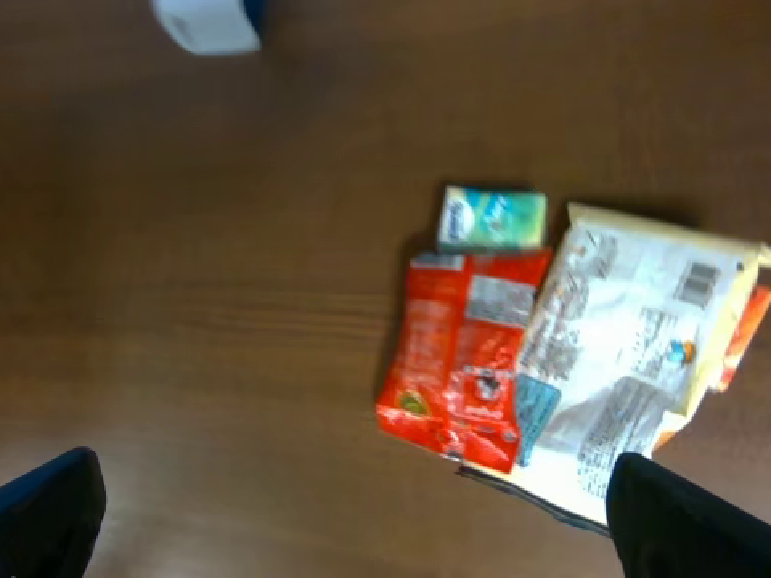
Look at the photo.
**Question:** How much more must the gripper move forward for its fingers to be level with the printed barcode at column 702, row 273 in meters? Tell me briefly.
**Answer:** 0.222 m in the pointing direction.

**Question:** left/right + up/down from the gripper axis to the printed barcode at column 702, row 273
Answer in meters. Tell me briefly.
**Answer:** Shift 0.213 m right and 0.053 m down.

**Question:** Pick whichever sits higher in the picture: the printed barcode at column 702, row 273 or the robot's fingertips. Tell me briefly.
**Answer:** In the picture, the printed barcode at column 702, row 273 appears higher than the robot's fingertips.

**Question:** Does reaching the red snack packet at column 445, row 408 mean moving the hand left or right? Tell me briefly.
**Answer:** Hmm, right.

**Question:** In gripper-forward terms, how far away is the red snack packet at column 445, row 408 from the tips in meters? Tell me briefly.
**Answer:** Still 0.237 m.

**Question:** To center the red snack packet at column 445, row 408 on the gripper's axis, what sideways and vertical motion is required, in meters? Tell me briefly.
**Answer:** It's 0.065 m right and 0.166 m down.

